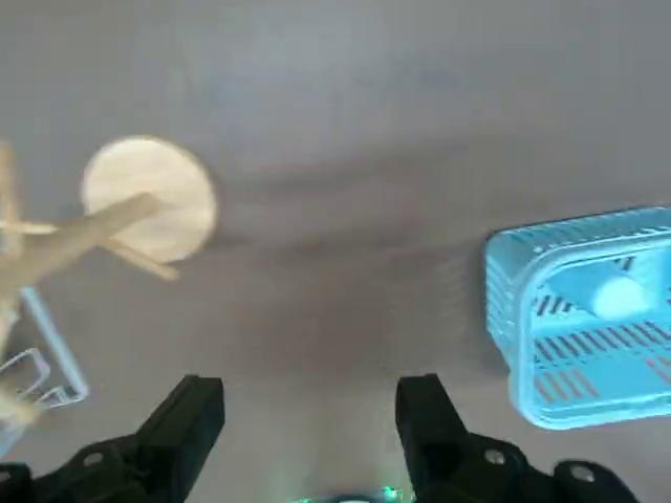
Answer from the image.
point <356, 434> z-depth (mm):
612
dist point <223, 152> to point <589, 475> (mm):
454
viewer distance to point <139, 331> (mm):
540
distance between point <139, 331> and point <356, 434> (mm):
346
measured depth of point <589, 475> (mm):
85
